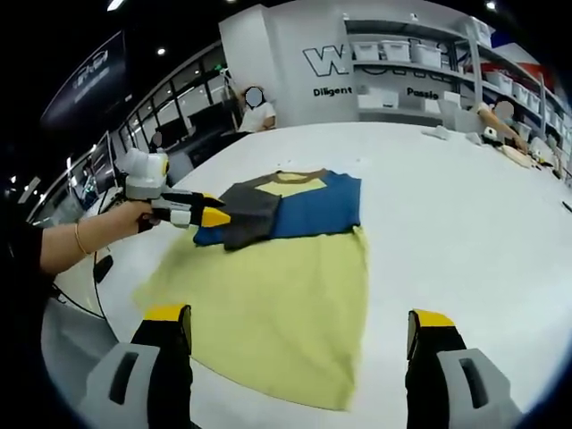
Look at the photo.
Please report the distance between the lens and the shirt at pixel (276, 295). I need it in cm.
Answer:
21.8 cm
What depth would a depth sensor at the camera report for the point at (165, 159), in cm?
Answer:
22.9 cm
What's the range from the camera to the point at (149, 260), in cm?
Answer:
32.0 cm
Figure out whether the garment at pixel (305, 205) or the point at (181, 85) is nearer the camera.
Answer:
the garment at pixel (305, 205)
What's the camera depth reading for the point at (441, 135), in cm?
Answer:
56.3 cm
